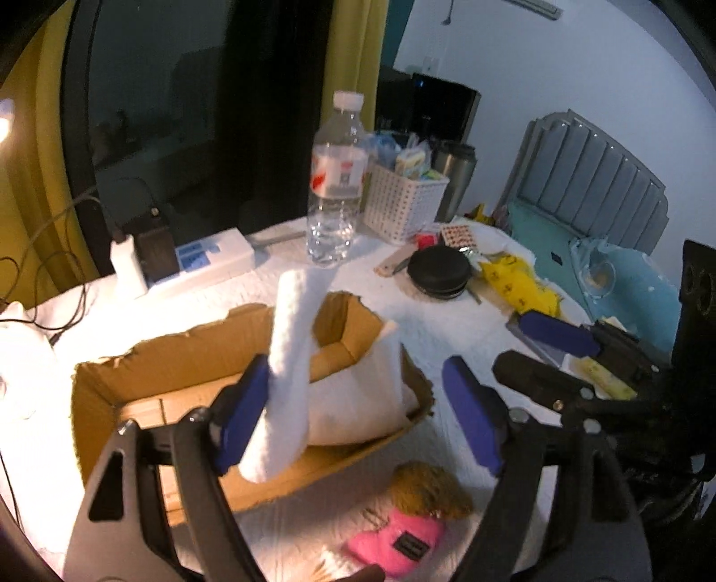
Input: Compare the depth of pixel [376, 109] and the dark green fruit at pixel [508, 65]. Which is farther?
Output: No dark green fruit visible.
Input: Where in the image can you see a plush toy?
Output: [416, 515]
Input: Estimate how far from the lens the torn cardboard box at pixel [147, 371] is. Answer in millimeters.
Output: Around 169 millimetres.
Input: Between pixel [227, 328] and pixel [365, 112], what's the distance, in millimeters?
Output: Around 934 millimetres.
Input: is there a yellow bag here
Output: Yep.
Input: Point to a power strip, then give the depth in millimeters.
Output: [214, 259], 305 millimetres
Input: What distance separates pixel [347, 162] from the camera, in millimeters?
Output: Around 273 millimetres.
